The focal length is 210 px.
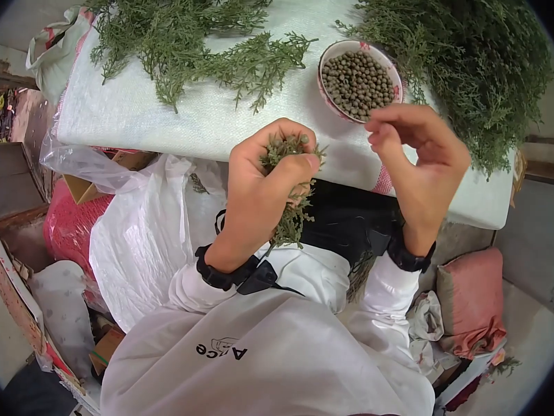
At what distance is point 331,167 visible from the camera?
278 mm

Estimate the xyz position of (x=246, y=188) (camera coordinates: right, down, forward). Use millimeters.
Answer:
(-25, -16, 173)

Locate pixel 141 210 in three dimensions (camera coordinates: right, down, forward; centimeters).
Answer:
(-33.6, 0.9, 45.3)

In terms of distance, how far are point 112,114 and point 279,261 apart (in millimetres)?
394

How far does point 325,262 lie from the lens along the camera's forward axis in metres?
0.432

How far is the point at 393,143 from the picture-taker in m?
0.144

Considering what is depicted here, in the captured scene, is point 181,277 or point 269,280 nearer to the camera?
point 269,280

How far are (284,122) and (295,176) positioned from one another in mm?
60

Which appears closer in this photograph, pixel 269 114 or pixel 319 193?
pixel 269 114

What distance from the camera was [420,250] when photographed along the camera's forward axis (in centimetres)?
19.7

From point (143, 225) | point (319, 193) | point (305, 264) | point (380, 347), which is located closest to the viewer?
point (380, 347)

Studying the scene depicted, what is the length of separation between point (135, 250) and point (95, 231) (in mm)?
137

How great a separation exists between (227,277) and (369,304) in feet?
0.816

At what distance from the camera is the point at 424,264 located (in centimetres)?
20.0

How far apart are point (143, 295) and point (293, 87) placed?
54.7 cm

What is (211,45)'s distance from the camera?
226 millimetres

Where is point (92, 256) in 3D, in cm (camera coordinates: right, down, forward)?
(-47.3, 13.0, 38.3)

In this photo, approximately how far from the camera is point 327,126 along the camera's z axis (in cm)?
26.3

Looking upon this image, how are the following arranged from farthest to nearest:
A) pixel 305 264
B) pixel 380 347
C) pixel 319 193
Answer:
pixel 319 193
pixel 305 264
pixel 380 347

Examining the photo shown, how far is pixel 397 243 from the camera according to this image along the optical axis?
22.6 cm

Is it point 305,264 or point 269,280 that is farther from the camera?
point 305,264

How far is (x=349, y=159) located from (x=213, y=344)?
11.42 inches

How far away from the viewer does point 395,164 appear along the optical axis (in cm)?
14.7
